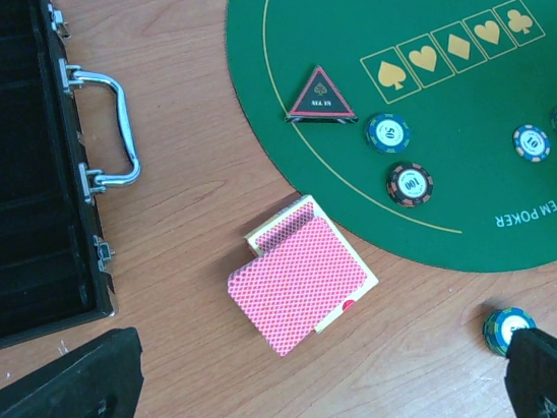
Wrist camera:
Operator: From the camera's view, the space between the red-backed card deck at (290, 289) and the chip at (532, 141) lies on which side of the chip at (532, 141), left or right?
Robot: Left
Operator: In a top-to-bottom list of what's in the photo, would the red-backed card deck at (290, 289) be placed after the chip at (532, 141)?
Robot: Yes
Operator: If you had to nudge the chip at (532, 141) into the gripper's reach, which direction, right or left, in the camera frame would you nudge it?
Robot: Left
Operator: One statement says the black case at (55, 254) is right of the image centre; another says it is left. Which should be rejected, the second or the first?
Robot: The first
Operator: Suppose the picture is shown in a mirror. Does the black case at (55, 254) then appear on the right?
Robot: Yes
